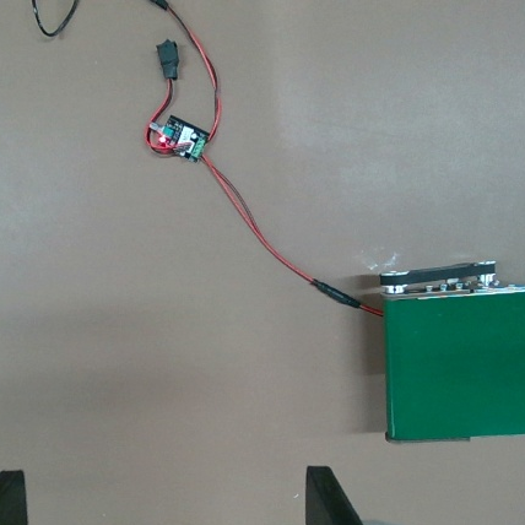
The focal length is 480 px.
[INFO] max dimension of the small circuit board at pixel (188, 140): 50 mm
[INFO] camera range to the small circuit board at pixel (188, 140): 520 mm
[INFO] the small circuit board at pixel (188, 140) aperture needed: 34 mm
